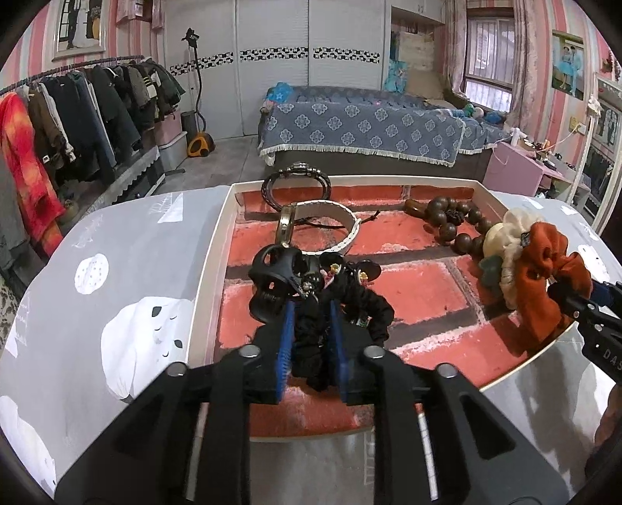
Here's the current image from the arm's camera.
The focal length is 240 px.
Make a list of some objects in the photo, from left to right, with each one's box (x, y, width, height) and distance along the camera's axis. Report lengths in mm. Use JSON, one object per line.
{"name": "yellow vacuum cleaner", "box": [182, 28, 33, 129], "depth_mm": 2494}
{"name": "brick-patterned tray", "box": [203, 176, 331, 263], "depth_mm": 162}
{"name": "bed", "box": [259, 87, 249, 94], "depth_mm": 1246}
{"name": "black bracelet", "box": [261, 162, 71, 50], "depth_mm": 243}
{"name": "white strap wristwatch", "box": [275, 200, 86, 56], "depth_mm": 192}
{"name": "cream hair scrunchie", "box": [483, 208, 60, 102], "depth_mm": 158}

